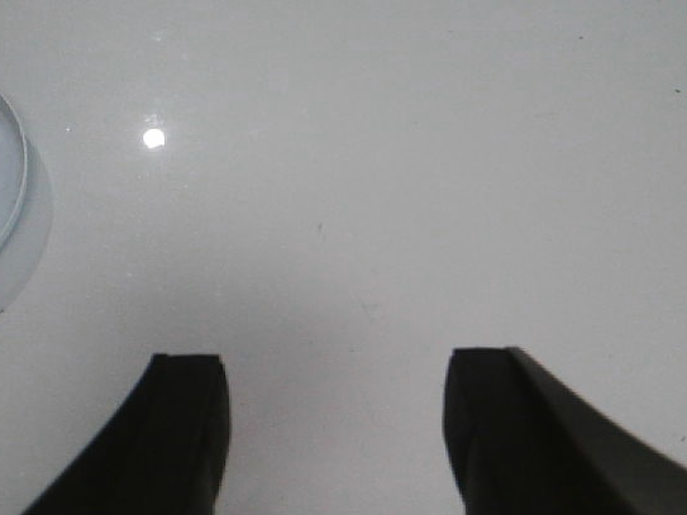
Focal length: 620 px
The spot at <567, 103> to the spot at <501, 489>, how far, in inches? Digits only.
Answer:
16.5
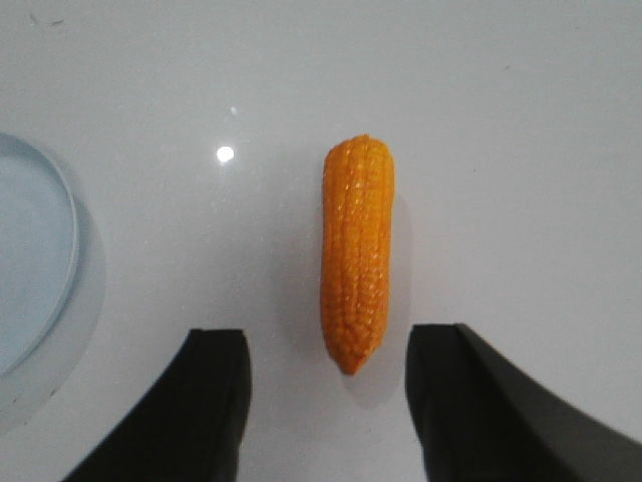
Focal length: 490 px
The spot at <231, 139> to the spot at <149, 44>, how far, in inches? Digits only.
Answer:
4.3
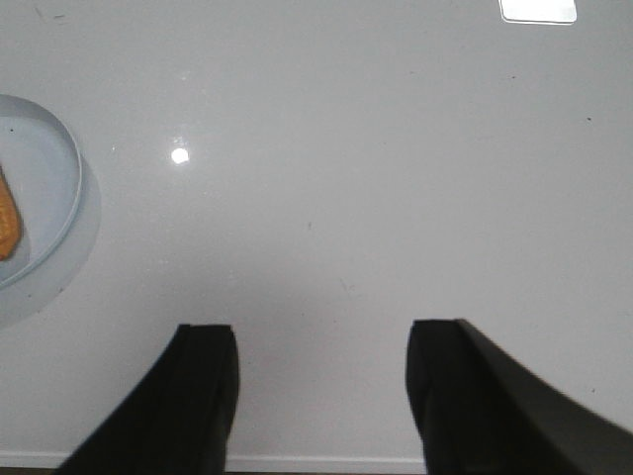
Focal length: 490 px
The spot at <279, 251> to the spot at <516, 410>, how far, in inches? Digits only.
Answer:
12.9
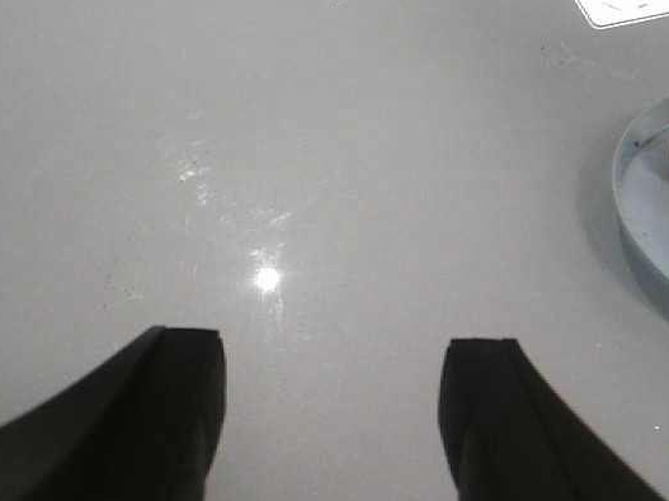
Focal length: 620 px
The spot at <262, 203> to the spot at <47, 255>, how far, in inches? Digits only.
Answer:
5.5
